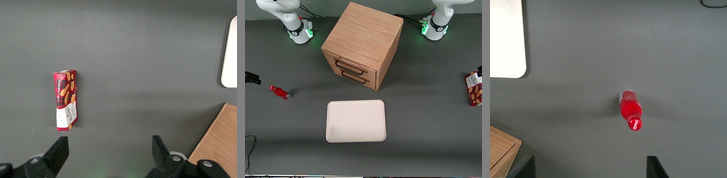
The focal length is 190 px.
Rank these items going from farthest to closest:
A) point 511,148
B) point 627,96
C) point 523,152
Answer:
point 523,152, point 511,148, point 627,96

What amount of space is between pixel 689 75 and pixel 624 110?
0.801 feet

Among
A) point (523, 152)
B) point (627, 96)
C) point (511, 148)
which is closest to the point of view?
point (627, 96)

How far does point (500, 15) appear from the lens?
51.5 centimetres

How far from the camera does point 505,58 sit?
54.4 cm

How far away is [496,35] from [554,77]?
20.0 centimetres

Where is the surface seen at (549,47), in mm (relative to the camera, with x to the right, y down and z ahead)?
(-170, -120, 538)

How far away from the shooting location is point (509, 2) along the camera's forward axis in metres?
0.507

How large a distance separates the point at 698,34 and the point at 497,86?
0.609 meters

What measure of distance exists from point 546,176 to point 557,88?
0.329 m

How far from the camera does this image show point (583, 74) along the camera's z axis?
56.0cm

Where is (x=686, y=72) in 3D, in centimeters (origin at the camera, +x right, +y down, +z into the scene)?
(22.8, -4.8, 56.1)

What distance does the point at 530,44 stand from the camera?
53.6 centimetres

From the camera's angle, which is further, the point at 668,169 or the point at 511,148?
the point at 668,169

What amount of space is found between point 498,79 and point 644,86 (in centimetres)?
44.1

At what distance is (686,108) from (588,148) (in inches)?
13.18

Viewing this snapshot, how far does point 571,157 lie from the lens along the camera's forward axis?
63.2 cm

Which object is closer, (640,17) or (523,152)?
(640,17)

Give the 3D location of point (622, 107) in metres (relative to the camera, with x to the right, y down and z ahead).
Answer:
(0.036, 0.047, 0.471)

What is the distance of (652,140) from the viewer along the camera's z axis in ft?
2.024

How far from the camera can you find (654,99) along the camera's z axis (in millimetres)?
581

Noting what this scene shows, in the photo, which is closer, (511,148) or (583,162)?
(511,148)

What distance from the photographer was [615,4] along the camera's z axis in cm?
51.2
